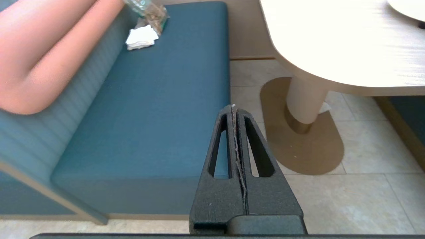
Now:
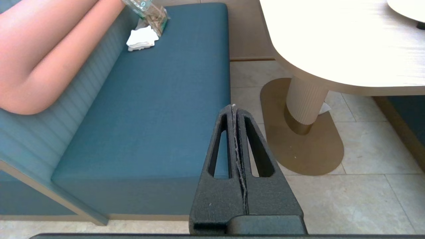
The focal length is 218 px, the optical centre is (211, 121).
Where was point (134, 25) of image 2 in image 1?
[133, 24]
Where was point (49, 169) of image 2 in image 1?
[48, 169]
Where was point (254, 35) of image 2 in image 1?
[254, 34]
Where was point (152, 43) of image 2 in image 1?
[152, 43]
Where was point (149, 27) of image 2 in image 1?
[149, 26]
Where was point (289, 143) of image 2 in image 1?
[288, 142]
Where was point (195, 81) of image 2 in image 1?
[195, 81]
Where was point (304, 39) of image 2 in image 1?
[305, 38]
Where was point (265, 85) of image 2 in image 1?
[265, 84]
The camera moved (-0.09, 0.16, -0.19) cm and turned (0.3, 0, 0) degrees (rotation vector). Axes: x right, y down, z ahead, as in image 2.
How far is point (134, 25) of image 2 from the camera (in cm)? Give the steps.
In image 1: (133, 24)
Lens distortion: small
Without the rotation = (133, 24) rotated by (-0.3, 0, 0) degrees = (133, 25)
Parallax in x = 133 - 134 = -1 px, too small to triangulate
Depth by eye ≈ 112.3 cm
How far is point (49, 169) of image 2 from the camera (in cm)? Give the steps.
In image 1: (48, 169)
Lens distortion: small
Without the rotation = (48, 169) rotated by (-0.3, 0, 0) degrees = (48, 170)
Parallax in x = 48 - 49 = -1 px, too small to triangulate
Depth by eye ≈ 58.9 cm
